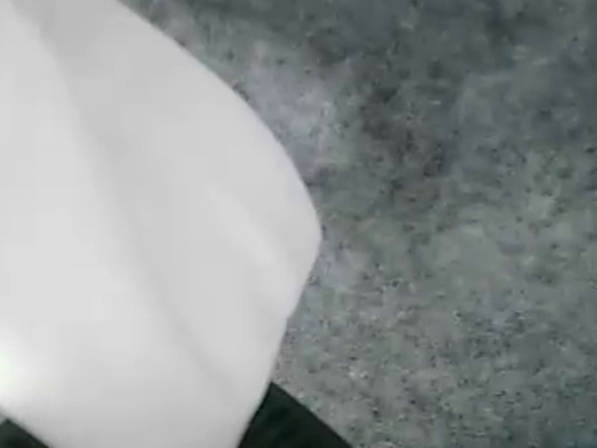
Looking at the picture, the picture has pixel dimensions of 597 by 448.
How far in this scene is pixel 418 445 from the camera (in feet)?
0.691

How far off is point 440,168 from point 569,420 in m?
0.084

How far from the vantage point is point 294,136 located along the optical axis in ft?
0.534

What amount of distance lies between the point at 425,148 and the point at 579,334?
6.4cm

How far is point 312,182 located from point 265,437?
0.073 meters

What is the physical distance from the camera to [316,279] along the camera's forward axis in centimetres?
18.2

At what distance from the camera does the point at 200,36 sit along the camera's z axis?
0.497 ft

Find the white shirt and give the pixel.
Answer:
[61,220]

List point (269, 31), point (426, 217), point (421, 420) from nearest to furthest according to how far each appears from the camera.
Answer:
point (269, 31) < point (426, 217) < point (421, 420)

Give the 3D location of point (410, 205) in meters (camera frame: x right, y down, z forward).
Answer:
(0.025, -0.004, 0.171)

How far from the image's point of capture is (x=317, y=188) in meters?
0.169

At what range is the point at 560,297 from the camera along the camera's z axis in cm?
18.4

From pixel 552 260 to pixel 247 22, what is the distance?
0.287ft

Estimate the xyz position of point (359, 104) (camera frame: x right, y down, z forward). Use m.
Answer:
(0.013, -0.025, 0.159)

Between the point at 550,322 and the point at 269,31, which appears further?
the point at 550,322

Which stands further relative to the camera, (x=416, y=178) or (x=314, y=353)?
(x=314, y=353)

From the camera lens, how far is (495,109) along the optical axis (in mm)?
159

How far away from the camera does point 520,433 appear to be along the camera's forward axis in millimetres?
208
